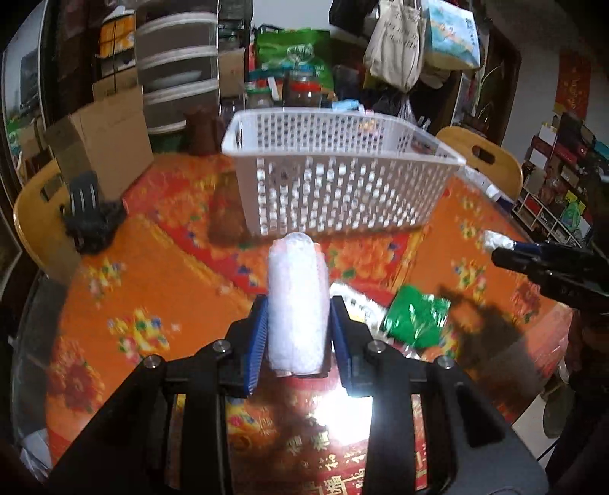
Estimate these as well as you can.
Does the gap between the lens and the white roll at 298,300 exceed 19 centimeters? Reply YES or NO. NO
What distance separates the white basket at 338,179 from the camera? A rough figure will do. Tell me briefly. Estimated at 24 centimeters.
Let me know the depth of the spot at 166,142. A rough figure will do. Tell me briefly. Estimated at 52 centimeters.
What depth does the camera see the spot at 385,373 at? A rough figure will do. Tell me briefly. 6 centimeters.
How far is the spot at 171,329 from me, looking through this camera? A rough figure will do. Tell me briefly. I'd say 20 centimeters.
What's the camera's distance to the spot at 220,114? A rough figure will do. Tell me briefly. The camera is 46 centimeters from the spot at 220,114.
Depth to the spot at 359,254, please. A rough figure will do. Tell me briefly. About 29 centimeters from the camera.
